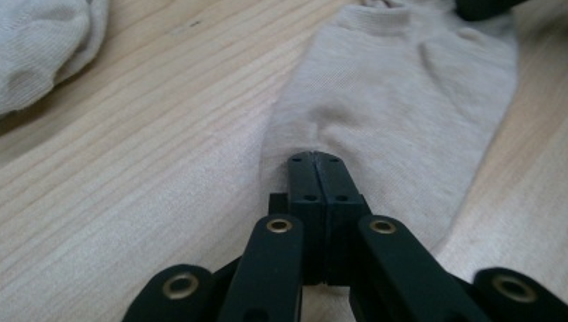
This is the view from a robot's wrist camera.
Prompt: Tell me which of the spot at pixel x=488, y=47 and the spot at pixel x=0, y=131 is more distant from the lens.
Response: spot at pixel x=488, y=47

Prompt: Tell me which of the spot at pixel x=44, y=213 and the spot at pixel x=269, y=228 is more distant from the lens.
Response: spot at pixel x=44, y=213

Prompt: Tell me which of the spot at pixel x=443, y=48 and the spot at pixel x=169, y=186 is more distant from the lens.
Response: spot at pixel x=443, y=48

Prompt: Estimate depth: the spot at pixel x=423, y=225. Report lengths in cm. Number only.
Response: 9.9

Prompt: Determine the distance from the spot at pixel x=423, y=225 to the spot at pixel x=44, y=213. Report lengths in cm. Number only.
Response: 13.0

Prompt: Between the spot at pixel x=169, y=186 and the spot at pixel x=0, y=131, how far is it? Report lengths in cm. Number only.
Response: 7.2

